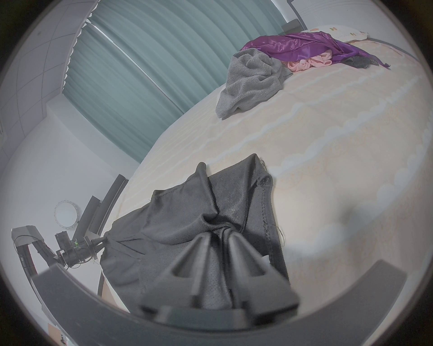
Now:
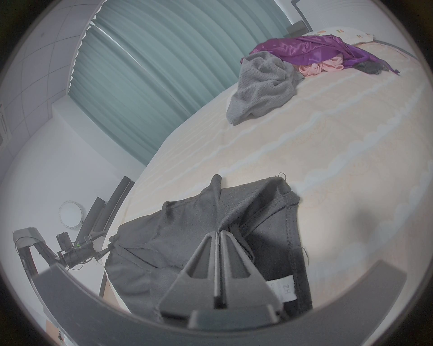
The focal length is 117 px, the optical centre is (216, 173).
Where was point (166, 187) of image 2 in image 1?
[158, 180]
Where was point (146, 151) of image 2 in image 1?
[141, 148]
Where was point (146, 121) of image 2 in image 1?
[140, 119]
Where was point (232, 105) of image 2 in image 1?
[221, 100]
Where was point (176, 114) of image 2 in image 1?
[170, 112]
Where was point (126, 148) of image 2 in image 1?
[120, 146]
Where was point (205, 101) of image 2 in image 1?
[198, 98]
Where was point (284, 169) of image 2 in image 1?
[263, 156]
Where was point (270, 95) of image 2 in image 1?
[256, 89]
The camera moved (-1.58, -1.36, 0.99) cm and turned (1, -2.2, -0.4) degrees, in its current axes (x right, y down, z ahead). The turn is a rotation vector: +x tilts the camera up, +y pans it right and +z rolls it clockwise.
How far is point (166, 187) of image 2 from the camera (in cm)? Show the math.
In image 1: (158, 180)
Lens distortion: small
Without the rotation = (158, 180) rotated by (-1, 2.2, 0.4) degrees = (163, 182)
Shift in y = 182 - 187 = -5 px, too small to triangulate
Depth by eye ≈ 32.4 cm
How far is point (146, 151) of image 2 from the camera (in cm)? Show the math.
In image 1: (141, 148)
Lens distortion: too large to triangulate
Depth by eye ≈ 207.0 cm
